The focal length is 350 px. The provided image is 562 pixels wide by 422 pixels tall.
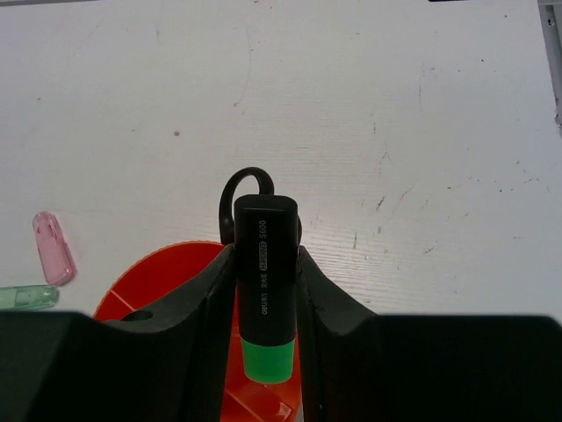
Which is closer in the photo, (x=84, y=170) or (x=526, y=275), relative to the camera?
(x=526, y=275)

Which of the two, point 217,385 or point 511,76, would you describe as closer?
point 217,385

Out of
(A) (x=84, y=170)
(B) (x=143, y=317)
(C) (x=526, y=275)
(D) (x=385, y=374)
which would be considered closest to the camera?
(D) (x=385, y=374)

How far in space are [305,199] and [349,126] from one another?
0.304ft

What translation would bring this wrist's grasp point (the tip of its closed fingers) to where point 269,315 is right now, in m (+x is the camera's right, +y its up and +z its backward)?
(0.001, -0.024, 0.007)

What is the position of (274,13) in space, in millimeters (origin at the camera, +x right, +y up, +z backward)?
(-9, 253, -426)

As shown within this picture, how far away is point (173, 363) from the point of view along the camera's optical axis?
57 millimetres

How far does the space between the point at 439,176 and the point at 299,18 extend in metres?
0.26

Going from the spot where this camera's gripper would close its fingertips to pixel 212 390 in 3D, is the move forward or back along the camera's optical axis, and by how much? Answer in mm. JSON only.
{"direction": "back", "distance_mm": 61}

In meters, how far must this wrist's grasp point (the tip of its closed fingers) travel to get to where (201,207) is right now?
0.22

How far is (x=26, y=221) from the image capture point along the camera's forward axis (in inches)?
14.91

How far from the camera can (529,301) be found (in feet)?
0.92

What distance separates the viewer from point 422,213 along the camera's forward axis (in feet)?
1.04

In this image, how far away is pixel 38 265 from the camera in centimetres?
35.8

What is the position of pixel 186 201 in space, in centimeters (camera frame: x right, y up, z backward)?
(-9.8, 1.5, -35.7)

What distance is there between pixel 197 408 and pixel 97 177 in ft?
1.22

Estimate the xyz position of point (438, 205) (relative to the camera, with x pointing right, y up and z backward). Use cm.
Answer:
(14.6, 1.0, -31.7)

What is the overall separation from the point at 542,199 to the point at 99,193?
44.0 centimetres

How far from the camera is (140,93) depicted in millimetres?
415

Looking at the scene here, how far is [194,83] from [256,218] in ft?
1.10

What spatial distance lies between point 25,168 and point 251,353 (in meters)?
0.40

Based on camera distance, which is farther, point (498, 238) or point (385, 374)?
point (498, 238)

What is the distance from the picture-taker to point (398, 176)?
13.08 inches

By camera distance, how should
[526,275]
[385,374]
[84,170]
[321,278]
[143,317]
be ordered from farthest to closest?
[84,170] > [526,275] > [321,278] > [143,317] > [385,374]

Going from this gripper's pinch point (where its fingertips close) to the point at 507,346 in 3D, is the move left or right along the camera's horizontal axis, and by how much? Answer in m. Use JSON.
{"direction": "right", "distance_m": 0.027}

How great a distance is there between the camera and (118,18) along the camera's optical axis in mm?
466

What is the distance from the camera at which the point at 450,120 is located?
0.34 metres
